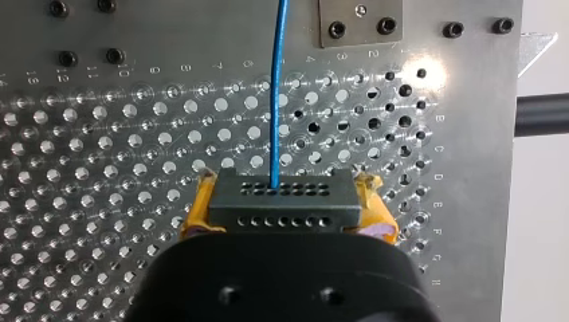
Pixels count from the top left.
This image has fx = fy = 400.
How far into the scene is point (440, 281), counting from the camera? Measure in centimetres. Answer in JSON.
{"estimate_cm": 30.2}
How far is point (109, 188) from where the picture was taken? Measure in centimetres. Answer in JSON.
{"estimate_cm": 28.3}
the depth at point (303, 121)? Measure in centimetres. Answer in JSON.
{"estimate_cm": 27.1}
Tell me how far into the scene point (12, 48) sits, measured from the camera. Measure in centimetres. Answer in JSON.
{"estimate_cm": 25.9}
